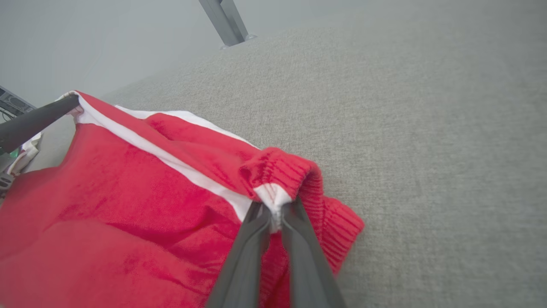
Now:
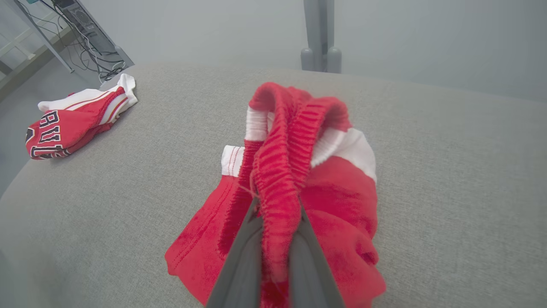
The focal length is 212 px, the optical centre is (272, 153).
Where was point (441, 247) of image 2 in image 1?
[385, 165]
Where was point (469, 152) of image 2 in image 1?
[391, 42]
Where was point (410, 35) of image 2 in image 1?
out of view
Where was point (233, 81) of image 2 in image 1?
[132, 90]
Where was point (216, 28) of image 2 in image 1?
[134, 59]
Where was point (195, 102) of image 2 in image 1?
hidden
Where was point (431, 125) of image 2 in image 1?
[340, 38]
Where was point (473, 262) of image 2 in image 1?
[442, 166]
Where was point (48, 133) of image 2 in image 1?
out of view
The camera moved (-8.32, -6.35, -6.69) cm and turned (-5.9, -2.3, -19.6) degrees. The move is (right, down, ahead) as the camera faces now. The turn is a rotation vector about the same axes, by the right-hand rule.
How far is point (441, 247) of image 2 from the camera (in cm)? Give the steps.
Match in image 1: (385, 165)
Lens distortion: small
With the camera's turn undone = (385, 165) rotated by (5.9, 2.3, 19.6) degrees = (388, 183)
Shift in y = 183 − 247 = -64 px
Pixels from centre = 183 − 153 = 30 px
Depth = (focal length × move down − pixels from centre × move ahead) / shift = (212 × (-6.35) − 30 × (-6.69)) / (-64) = (-1346.2 − (-200.7)) / (-64) = -1145.5 / (-64) = 17.9 cm
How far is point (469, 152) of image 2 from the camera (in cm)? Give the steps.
Match in image 1: (391, 42)
Lens distortion: too large to triangulate
Depth by eye ≈ 21.7 cm
